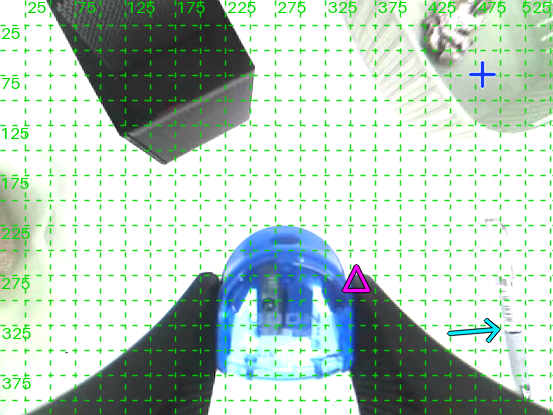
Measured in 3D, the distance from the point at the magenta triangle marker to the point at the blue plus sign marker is 0.276 m.
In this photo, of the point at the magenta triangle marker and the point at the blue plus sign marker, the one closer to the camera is the point at the magenta triangle marker.
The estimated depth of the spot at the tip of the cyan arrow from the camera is 0.320 m.
